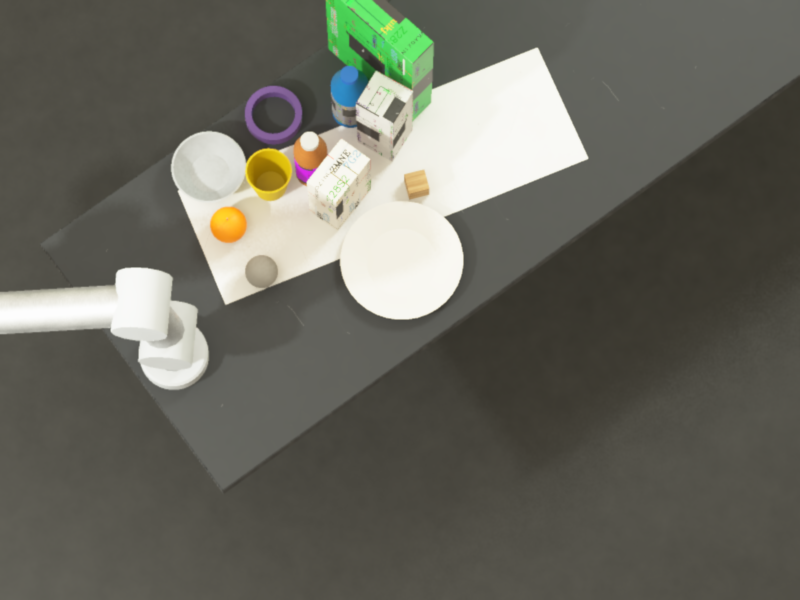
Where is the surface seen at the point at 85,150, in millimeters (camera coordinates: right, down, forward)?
(-620, -295, 5725)

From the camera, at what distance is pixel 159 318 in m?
4.58

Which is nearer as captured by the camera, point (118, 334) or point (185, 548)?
point (118, 334)

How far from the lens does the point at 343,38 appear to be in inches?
195.35

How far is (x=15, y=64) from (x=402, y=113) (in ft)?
3.92

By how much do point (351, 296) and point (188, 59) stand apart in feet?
3.24

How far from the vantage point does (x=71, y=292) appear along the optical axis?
182.07 inches

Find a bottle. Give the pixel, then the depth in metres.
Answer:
[347, 95], 4.912 metres

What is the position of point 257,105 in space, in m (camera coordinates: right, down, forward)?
(-0.249, -0.339, 5.065)

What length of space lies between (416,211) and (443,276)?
0.12 m

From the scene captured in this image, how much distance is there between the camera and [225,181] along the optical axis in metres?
5.02

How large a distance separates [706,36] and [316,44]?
3.224ft

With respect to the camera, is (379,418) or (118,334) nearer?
(118,334)

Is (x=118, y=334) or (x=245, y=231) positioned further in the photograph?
(x=245, y=231)

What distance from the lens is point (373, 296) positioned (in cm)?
496.4

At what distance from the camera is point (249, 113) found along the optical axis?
16.521 ft

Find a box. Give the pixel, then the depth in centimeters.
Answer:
(339, 184), 484.8 centimeters

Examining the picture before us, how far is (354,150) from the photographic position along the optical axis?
4863 millimetres

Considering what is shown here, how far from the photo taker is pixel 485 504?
554.4cm
